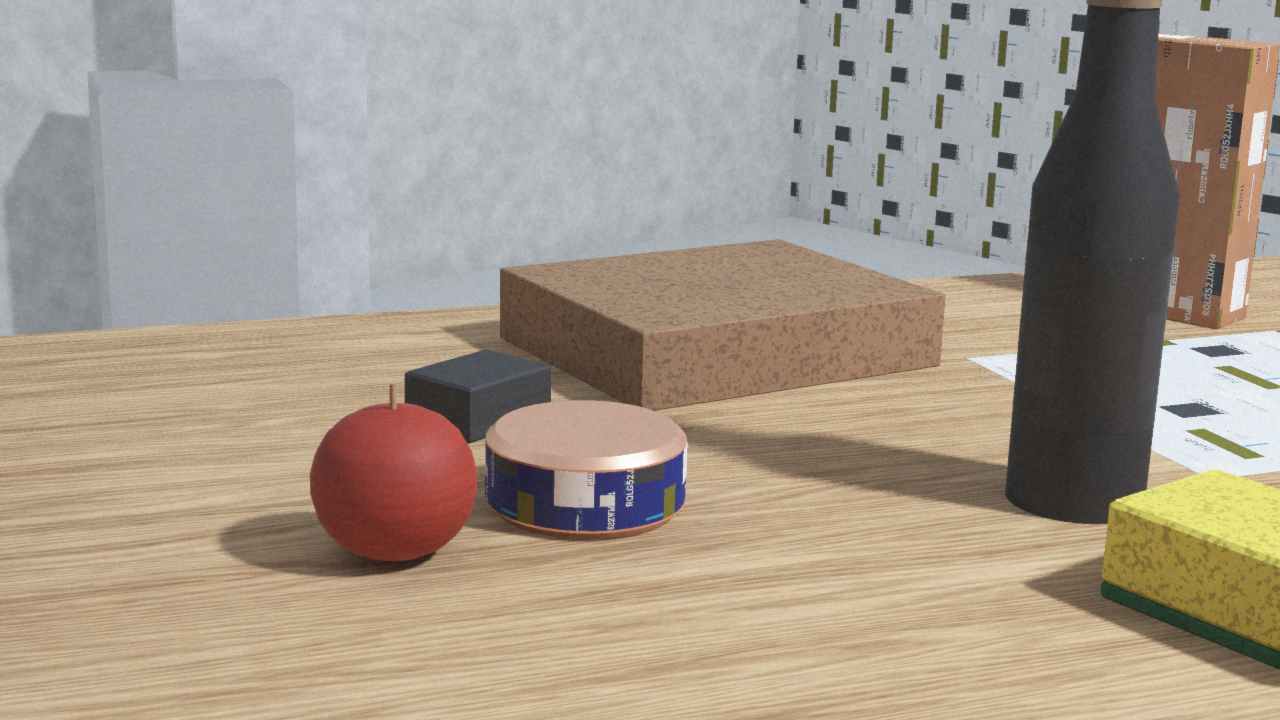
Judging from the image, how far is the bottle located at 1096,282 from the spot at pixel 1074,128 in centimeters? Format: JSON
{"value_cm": 6.4}
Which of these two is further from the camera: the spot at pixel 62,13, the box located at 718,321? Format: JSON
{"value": "spot at pixel 62,13"}
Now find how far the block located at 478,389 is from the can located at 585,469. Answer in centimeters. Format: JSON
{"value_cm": 13.4}
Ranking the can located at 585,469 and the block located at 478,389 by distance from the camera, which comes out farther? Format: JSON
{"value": "block"}
